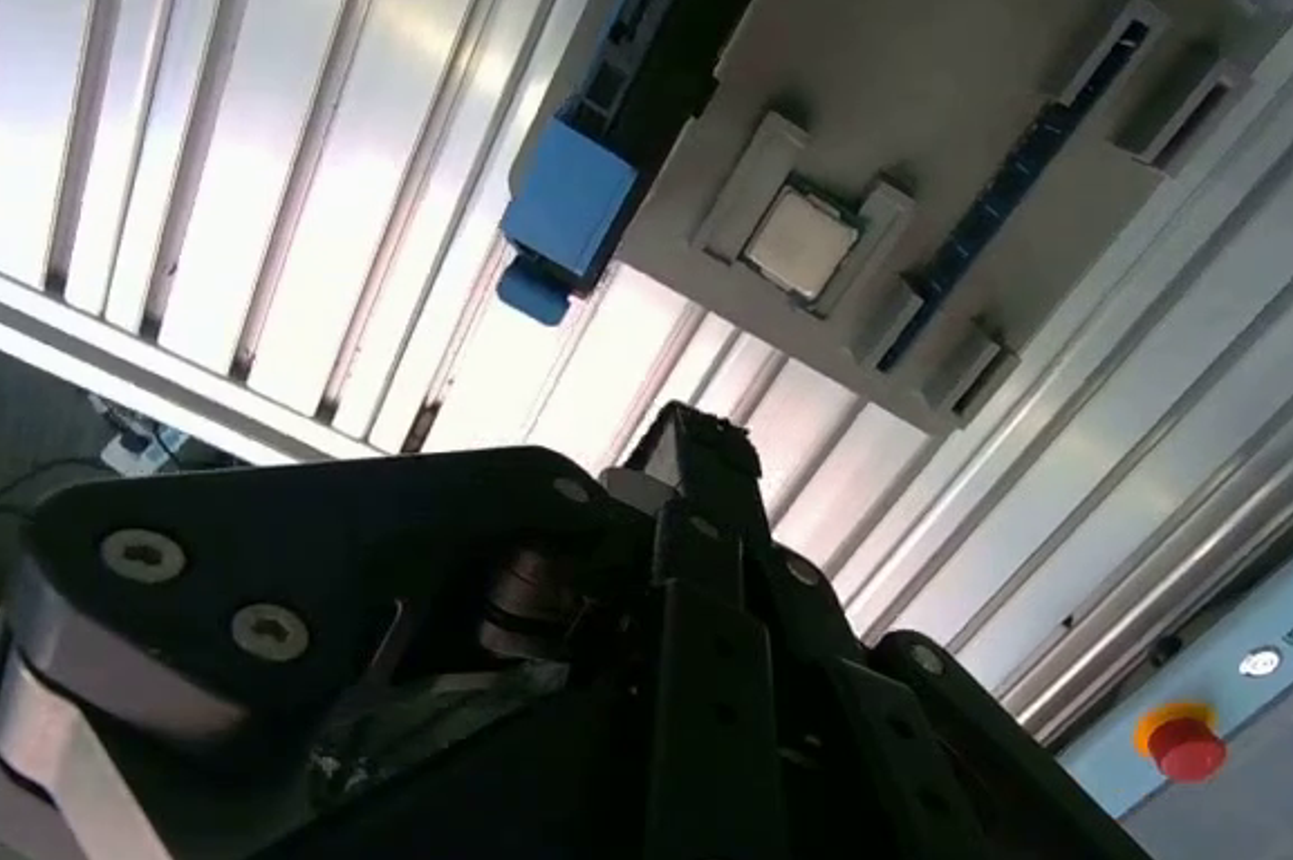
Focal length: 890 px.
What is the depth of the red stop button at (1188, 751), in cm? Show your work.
True size ≈ 3.1 cm
Edge pixels: (1160, 723), (1210, 774)
Size in the image = √((1210 − 1160)² + (774 − 723)²) = 71 px
Distance from the camera = focal length × true size / size in the image = 890 × 3.1 / 71 = 38.9 cm
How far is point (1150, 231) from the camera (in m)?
0.338
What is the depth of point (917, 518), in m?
0.410
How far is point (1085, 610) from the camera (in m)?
0.431
